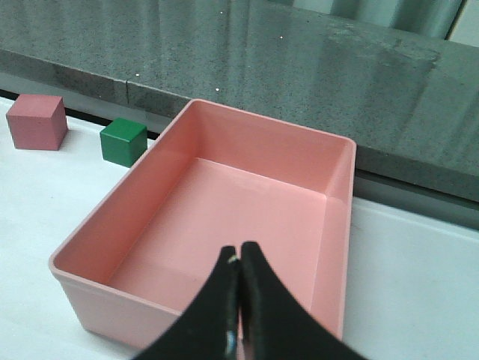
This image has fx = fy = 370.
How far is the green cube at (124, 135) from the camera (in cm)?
55.5
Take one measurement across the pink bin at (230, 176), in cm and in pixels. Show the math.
True span: about 25.1 cm
Edges: (87, 218), (348, 236)
Apparent span = sqrt((348 - 87)^2 + (236 - 218)^2) = 262 px
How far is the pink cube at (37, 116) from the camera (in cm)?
55.5
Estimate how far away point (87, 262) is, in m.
0.349
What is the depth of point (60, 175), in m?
0.523
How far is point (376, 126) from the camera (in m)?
0.560
